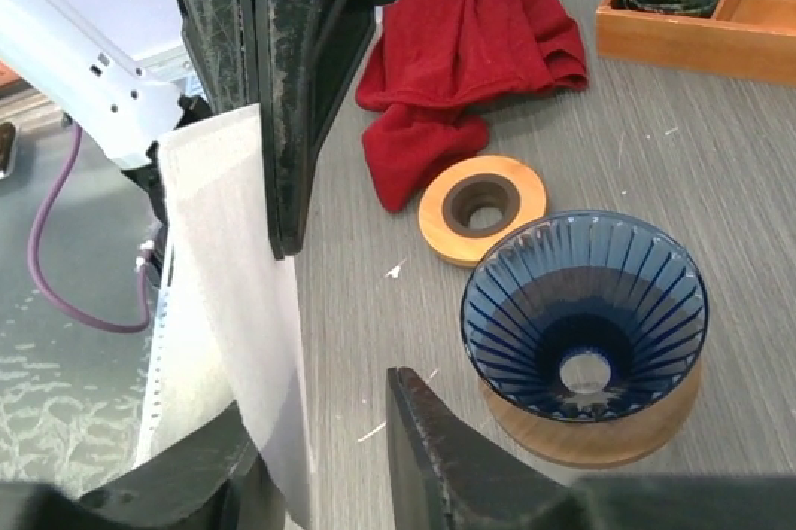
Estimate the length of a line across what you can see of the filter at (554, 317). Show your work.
Real size ≈ 9.5 cm
Endpoints: (461, 317), (708, 317)
Size in pixels = 708 − 461 = 247 px
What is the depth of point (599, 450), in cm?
26.9
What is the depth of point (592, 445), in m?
0.264
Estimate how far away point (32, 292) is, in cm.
68.3
